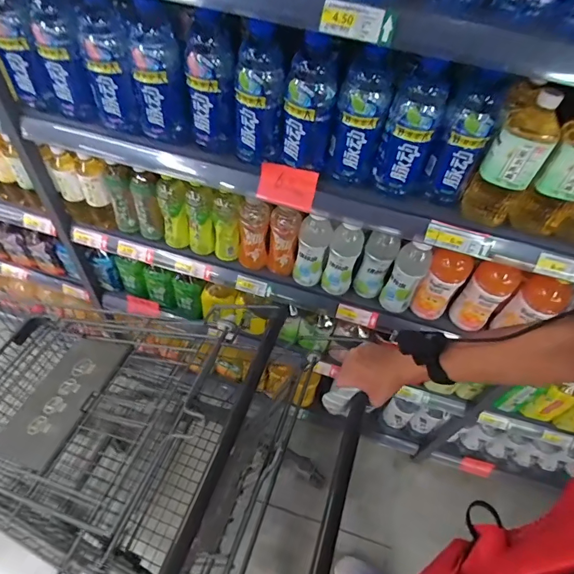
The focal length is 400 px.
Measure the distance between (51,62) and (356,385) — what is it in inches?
31.25

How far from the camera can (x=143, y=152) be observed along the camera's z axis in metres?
0.806

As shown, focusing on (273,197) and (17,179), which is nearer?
(273,197)

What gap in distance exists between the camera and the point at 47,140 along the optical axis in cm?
84.9

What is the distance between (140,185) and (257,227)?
0.280 meters

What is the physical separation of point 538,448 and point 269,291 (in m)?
0.988

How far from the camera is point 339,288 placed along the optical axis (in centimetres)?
93.5

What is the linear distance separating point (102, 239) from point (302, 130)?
2.146ft

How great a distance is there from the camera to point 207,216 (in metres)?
0.903

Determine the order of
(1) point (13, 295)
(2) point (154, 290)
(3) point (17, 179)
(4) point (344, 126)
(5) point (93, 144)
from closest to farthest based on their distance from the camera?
(4) point (344, 126), (5) point (93, 144), (3) point (17, 179), (2) point (154, 290), (1) point (13, 295)

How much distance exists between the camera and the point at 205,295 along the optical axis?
1.145 meters

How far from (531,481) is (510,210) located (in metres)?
1.187

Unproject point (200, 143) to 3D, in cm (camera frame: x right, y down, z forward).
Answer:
(-16.4, -27.1, 75.8)

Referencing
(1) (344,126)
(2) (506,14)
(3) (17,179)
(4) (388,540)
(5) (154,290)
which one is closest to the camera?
(2) (506,14)

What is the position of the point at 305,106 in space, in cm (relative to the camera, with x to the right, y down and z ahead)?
(2.9, -28.5, 63.2)

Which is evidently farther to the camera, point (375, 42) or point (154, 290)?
point (154, 290)

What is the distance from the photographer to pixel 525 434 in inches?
46.59

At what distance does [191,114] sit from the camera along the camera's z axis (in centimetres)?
73.0

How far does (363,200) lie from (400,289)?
0.870 ft

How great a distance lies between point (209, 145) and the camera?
0.751 m

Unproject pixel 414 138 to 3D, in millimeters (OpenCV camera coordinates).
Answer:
(201, -236, 634)

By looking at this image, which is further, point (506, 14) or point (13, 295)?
point (13, 295)

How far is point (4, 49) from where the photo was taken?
73.2 centimetres
